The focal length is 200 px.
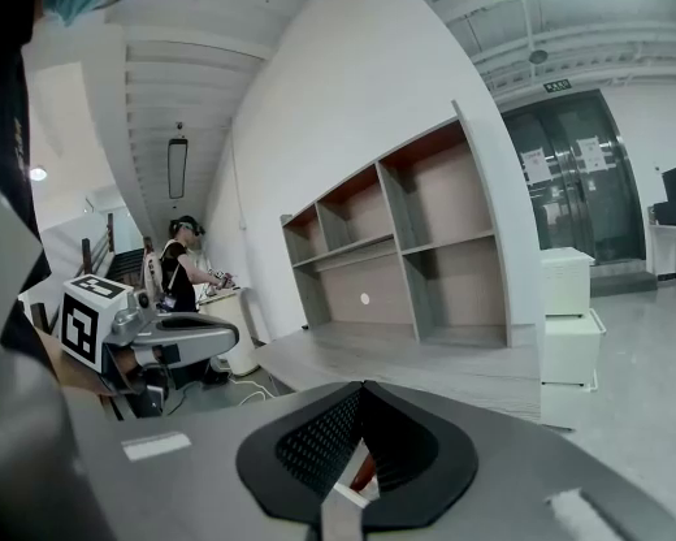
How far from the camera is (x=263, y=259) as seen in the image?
5.431ft

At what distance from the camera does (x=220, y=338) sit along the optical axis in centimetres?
18.3

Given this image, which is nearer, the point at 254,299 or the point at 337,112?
the point at 337,112

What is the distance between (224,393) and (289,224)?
151.6 centimetres

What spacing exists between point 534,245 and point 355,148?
71.5 cm

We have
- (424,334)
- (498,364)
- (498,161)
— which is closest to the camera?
(498,364)

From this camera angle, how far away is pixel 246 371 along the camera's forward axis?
64.51 inches

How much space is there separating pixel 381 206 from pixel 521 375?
0.655 meters

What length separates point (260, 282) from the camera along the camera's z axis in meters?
1.818

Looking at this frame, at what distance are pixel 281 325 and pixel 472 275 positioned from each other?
153.2 centimetres

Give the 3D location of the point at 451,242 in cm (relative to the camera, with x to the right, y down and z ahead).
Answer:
(26.8, -7.1, 42.0)

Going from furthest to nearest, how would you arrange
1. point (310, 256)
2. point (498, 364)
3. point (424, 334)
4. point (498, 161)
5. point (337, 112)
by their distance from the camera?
1. point (310, 256)
2. point (337, 112)
3. point (424, 334)
4. point (498, 161)
5. point (498, 364)

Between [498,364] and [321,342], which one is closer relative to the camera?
[498,364]

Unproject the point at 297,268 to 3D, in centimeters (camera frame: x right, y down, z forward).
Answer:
(-21.2, -1.1, 102.2)

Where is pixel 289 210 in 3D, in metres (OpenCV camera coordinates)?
(-0.301, -0.370, 1.194)

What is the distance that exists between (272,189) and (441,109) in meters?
1.141

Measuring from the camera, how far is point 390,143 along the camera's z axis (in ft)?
2.034

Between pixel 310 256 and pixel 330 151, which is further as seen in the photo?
pixel 310 256

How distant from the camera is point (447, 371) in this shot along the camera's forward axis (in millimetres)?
354

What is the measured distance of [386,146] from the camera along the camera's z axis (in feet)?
2.077

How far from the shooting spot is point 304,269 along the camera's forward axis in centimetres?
104.1

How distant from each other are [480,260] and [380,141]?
1.782 ft

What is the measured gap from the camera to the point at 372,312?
833mm
